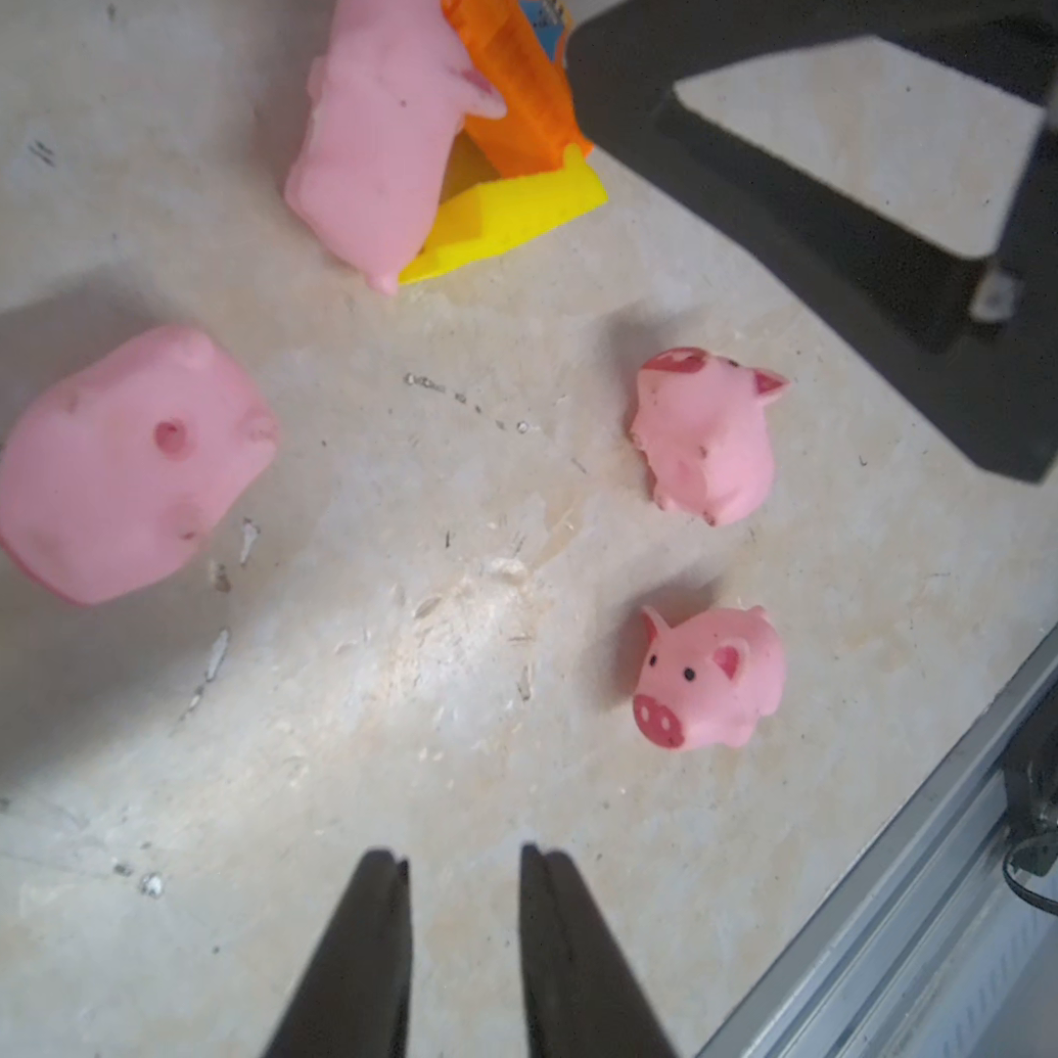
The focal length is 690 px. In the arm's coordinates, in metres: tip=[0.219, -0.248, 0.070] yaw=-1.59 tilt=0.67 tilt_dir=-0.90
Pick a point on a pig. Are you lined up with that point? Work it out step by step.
Pig: at (139, 447)
Where the gripper would land, going straight down: (299, 713)
Error right in the picture ≈ -0.033 m
Error up in the picture ≈ 0.052 m
Picture right, in the arm's axes = (cos(yaw), sin(yaw)) = (cos(-1.59), sin(-1.59)) = (-0.019, -1.000)
Picture up, in the arm's axes = (-sin(yaw), cos(yaw)) = (1.000, -0.019)
Move = error right * picture right + error up * picture up = -0.033 * (-0.019, -1.000) + 0.052 * (1.000, -0.019) = (0.053, 0.032) m
Target = tip + move = (0.219, -0.248) + (0.053, 0.032) = (0.272, -0.216) m
Distance to move = sqrt(0.053^2 + 0.032^2) = 0.062 m
Lined up (within 0.02 m)? 0.062 >= 0.02, so no
